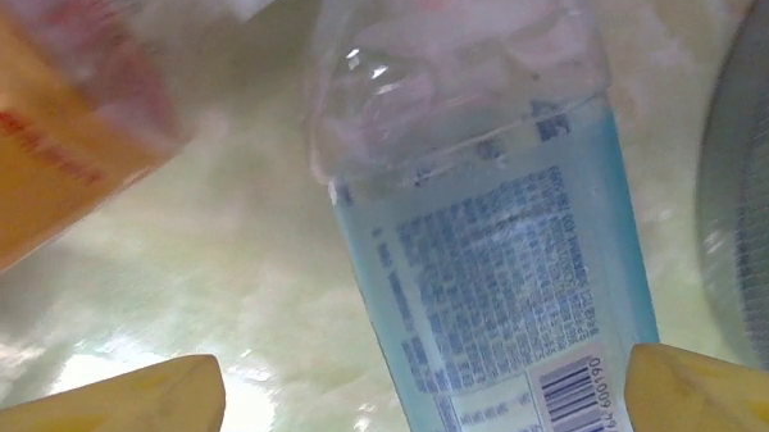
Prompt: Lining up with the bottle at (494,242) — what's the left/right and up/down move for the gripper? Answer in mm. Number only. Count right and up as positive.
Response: (+12, +27)

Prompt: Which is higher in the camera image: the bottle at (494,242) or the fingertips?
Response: the bottle at (494,242)

